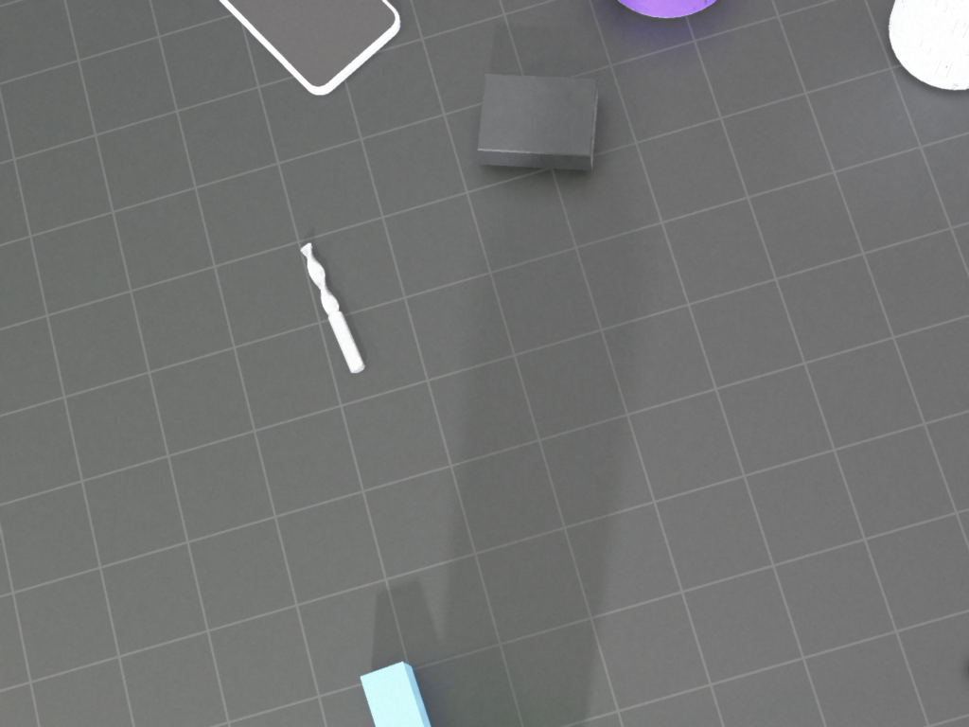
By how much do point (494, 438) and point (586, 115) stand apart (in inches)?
7.48

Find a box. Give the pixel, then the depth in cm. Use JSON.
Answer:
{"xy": [537, 121], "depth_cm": 92.9}

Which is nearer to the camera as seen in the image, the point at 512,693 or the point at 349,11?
the point at 512,693

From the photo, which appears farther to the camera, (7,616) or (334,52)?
(334,52)

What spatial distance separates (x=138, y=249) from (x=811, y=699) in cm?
45.5

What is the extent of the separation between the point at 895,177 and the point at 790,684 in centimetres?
29.0

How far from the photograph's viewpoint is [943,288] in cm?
90.7

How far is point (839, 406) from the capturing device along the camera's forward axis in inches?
35.28

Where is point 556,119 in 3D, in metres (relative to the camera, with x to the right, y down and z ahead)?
(0.041, -0.138, 0.929)

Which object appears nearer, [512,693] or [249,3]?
[512,693]

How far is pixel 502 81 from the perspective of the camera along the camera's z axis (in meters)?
0.94

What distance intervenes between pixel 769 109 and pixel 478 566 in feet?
1.02

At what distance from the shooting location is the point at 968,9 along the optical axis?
0.84 metres

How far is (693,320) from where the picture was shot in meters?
0.92

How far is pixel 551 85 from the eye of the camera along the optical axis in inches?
36.78

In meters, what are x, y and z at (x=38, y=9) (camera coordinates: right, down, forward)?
(-0.272, -0.216, 1.003)

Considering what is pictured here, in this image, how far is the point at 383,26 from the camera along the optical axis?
3.180 ft

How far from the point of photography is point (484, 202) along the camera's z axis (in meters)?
0.94
